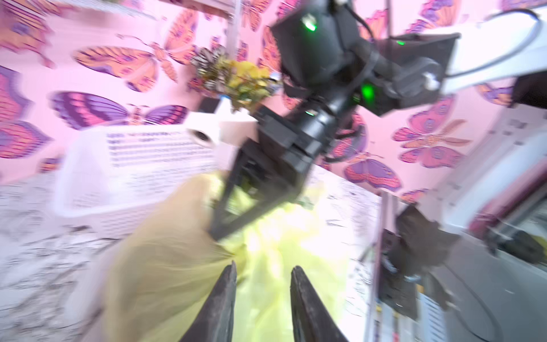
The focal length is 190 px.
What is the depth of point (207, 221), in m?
0.176
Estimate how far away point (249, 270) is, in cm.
14.3
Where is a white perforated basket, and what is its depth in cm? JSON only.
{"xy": [126, 165], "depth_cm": 48.5}
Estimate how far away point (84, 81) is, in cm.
46.2
